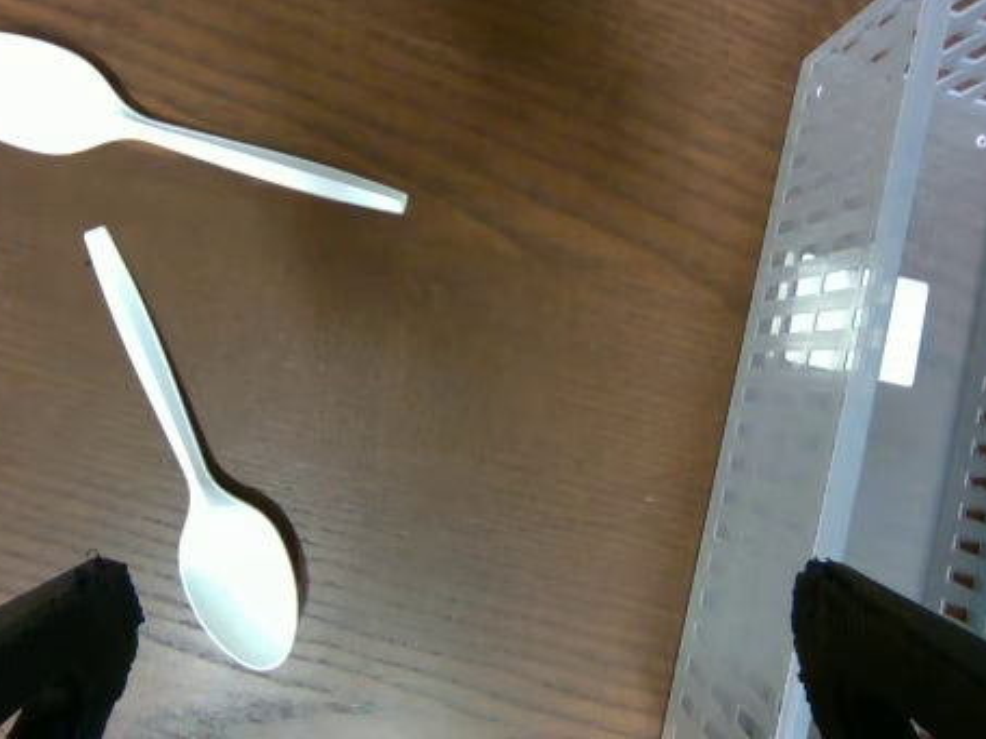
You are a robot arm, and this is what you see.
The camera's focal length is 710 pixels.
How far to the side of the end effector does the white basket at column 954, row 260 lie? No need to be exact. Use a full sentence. The TCP must translate sideways to align with the white basket, by 9 inches right.
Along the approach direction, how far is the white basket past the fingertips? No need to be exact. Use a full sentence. In the gripper's forward direction, the gap from the tips to the white basket measures 9 inches.
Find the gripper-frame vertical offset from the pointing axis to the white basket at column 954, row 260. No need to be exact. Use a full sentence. For the arm to point straight at the white basket at column 954, row 260, its up/down shift in the gripper's frame is 1 inch down.
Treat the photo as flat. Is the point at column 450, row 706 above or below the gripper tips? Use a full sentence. In the photo, the point at column 450, row 706 is below the gripper tips.
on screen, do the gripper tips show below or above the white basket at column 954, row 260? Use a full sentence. In the camera image, the gripper tips are below the white basket at column 954, row 260.
